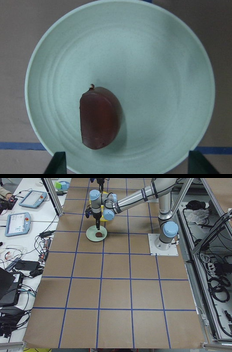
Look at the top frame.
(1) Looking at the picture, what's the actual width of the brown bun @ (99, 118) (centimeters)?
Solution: 4.2cm
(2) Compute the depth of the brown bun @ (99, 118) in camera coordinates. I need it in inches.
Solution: 7.8in
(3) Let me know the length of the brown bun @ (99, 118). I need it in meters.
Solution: 0.063m
